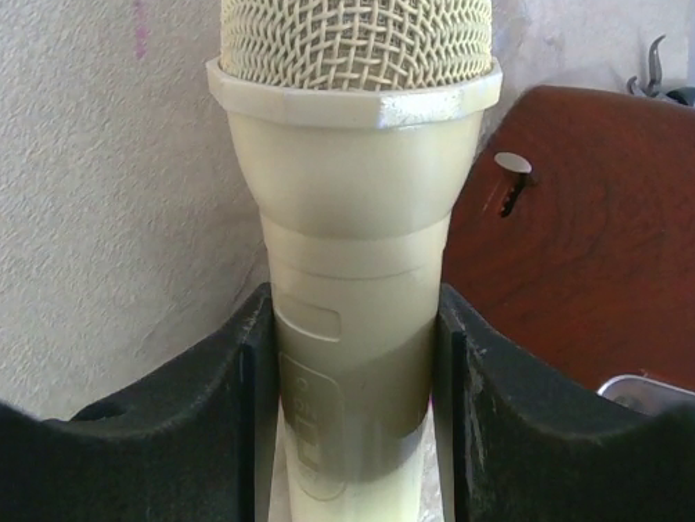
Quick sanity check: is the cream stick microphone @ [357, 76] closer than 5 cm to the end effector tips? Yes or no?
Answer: No.
